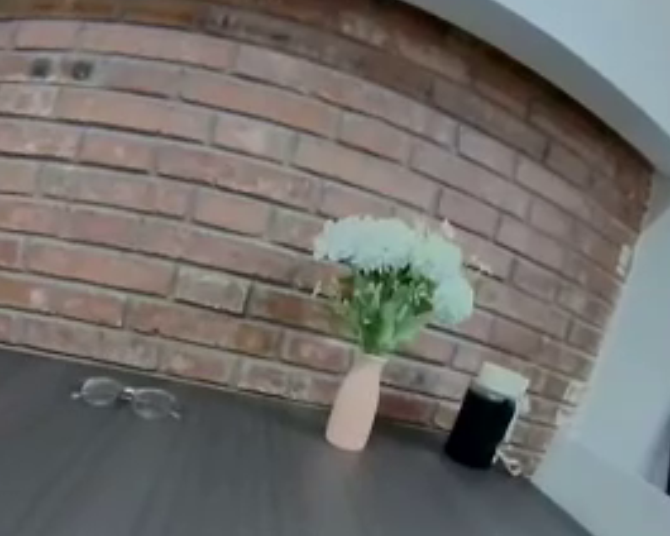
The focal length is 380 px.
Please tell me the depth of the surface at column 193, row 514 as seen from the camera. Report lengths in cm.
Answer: 24.4 centimetres
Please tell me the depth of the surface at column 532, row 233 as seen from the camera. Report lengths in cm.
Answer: 68.6 centimetres
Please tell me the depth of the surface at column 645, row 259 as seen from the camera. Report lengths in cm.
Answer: 71.2 centimetres
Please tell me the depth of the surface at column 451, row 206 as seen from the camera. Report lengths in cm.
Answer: 65.1 centimetres
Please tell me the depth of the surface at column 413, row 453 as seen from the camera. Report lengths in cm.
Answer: 49.8 centimetres
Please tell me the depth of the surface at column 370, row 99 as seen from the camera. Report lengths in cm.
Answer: 62.3 centimetres
